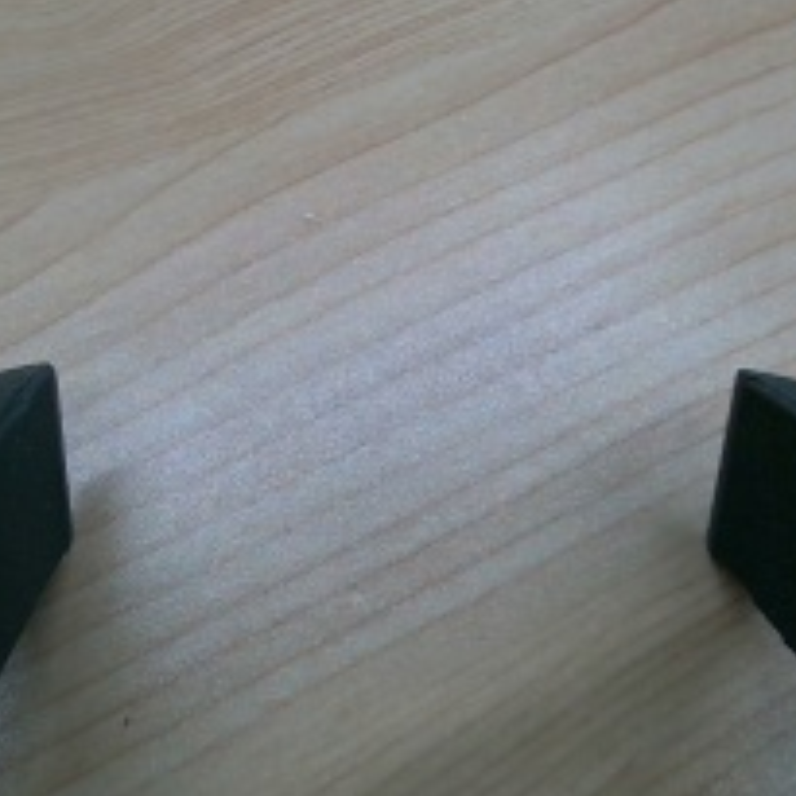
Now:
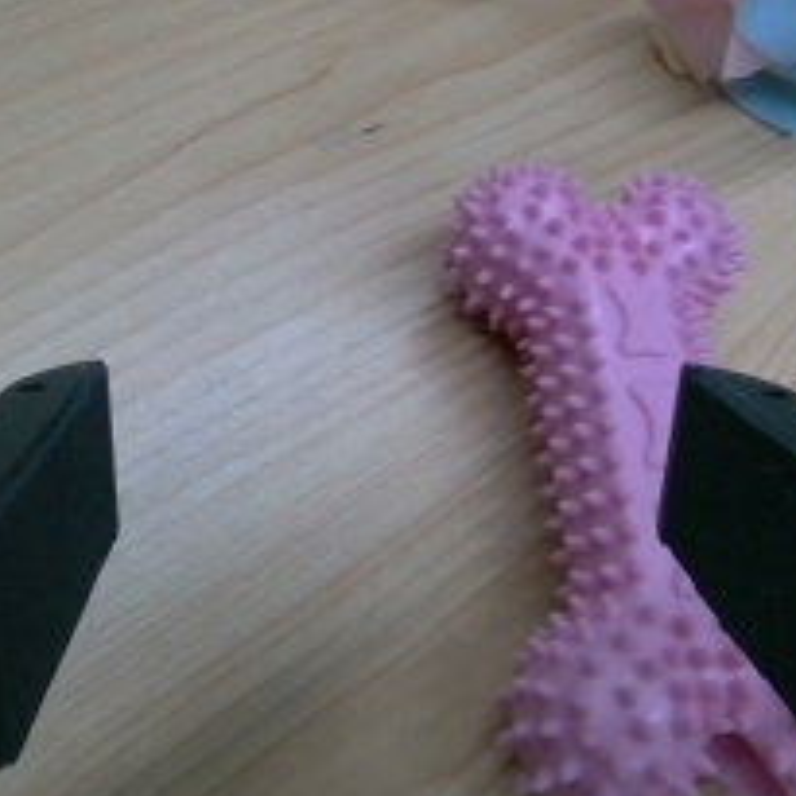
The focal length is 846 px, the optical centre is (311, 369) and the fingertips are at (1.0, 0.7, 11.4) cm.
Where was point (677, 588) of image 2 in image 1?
out of view
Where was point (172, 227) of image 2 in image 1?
[665, 97]
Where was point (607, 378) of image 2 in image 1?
out of view
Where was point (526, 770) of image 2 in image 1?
out of view
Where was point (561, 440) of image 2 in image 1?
out of view
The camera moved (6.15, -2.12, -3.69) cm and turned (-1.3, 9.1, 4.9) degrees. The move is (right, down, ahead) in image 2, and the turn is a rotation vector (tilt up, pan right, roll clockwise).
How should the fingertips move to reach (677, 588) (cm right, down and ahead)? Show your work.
In image 1: out of view, so can't triangulate
Estimated depth ~ 12.7 cm
Right of the camera = (x - centre x) * depth / focal length = (677 - 311) * 12.7 / 846 = 5.5 cm
Down from the camera = (y - centre y) * depth / focal length = (588 - 369) * 12.7 / 846 = 3.3 cm
From the fingertips = (right, down, depth) - fingertips = (5.5, 3.3, 12.7) - (1.0, 0.7, 11.4) = (4.5, 2.6, 1.3) cm
If I closed now, would that point be between the fingertips? no
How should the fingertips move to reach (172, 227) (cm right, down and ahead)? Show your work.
In image 1: (665, 97)
Lens distortion: small
With the camera's turn undone = (665, 97) rotated by (1.3, -9.1, -4.9) degrees = (494, 67)
Parallax in x = 494 - 172 = 322 px
Pixels from centre = 494 - 311 = 183 px
Depth = (focal length * move right - pixels from centre * move ahead) / parallax = (846 * 6.15 - 183 * (-3.69)) / 322 = (5202.9 - (-675.27)) / 322 = 5878.17 / 322 = 18.3 cm
Right of the camera = (x - centre x) * depth / focal length = (172 - 311) * 18.3 / 846 = -3.0 cm
Down from the camera = (y - centre y) * depth / focal length = (227 - 369) * 18.3 / 846 = -3.1 cm
From the fingertips = (right, down, depth) - fingertips = (-3.0, -3.1, 18.3) - (1.0, 0.7, 11.4) = (-4.0, -3.8, 6.9) cm
If I closed now, would that point be between the fingertips? no
